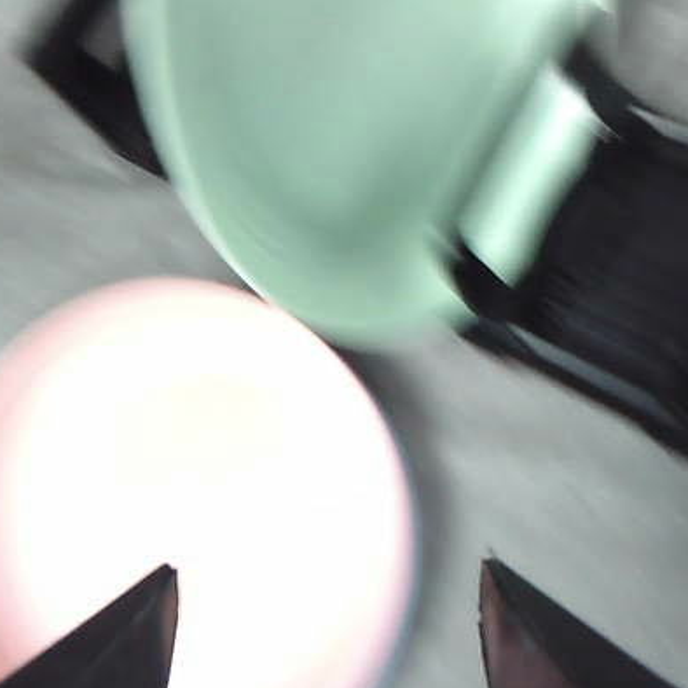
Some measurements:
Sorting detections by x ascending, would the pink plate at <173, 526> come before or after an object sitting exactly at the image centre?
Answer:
before
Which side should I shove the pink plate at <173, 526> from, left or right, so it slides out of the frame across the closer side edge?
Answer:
right
